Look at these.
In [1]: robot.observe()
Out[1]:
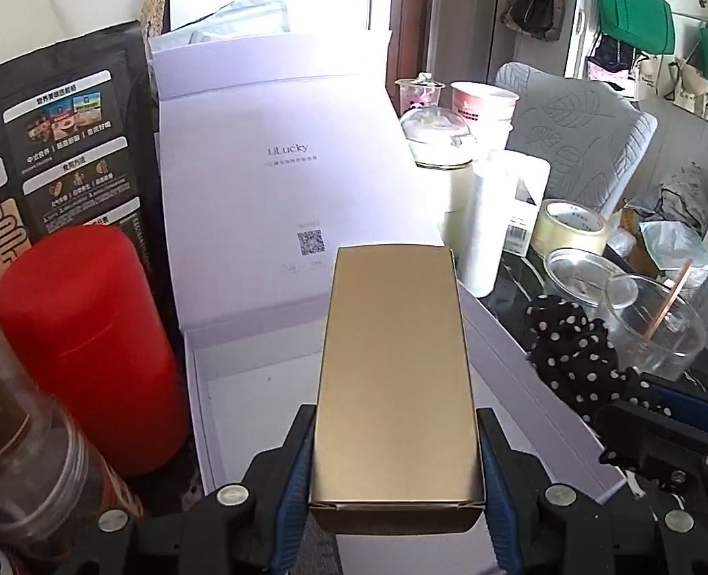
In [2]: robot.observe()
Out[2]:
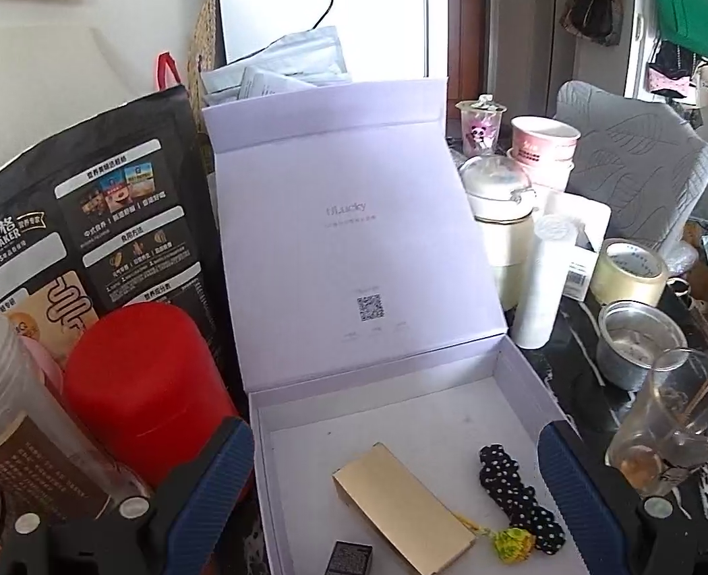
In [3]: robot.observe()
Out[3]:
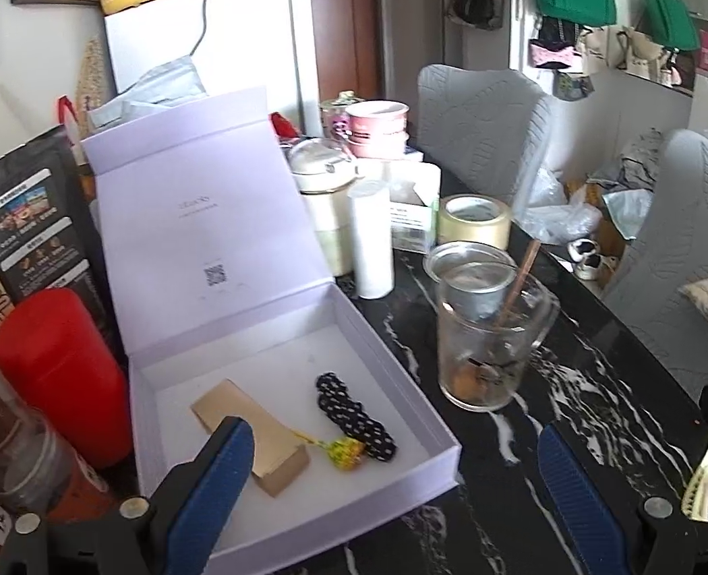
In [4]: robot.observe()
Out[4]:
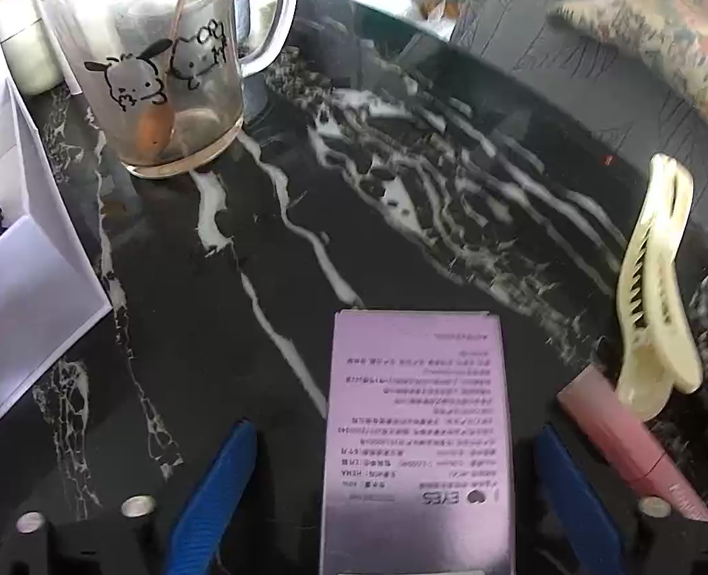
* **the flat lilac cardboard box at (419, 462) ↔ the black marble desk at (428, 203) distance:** 10.9 cm
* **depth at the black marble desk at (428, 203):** 17.1 cm
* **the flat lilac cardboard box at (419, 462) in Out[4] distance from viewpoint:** 10.0 cm
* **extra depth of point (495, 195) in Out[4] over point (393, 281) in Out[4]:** 2.4 cm
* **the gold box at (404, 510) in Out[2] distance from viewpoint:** 23.9 cm
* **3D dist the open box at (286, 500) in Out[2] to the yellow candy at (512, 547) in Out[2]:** 17.1 cm
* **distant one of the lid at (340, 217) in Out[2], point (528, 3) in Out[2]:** point (528, 3) in Out[2]
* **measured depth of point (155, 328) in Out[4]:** 14.2 cm
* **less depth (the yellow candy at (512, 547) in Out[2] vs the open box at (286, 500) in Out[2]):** the yellow candy
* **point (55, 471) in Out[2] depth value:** 13.6 cm
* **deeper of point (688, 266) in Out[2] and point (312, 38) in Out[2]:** point (688, 266) in Out[2]
